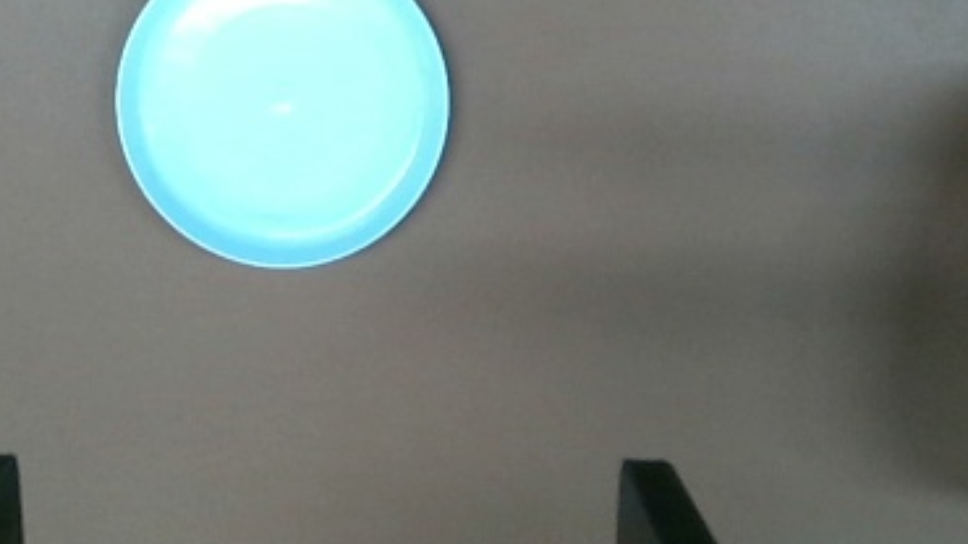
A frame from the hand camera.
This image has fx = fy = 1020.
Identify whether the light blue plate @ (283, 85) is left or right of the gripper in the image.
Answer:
Left.
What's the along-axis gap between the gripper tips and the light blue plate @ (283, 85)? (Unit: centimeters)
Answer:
About 41.8 centimeters.
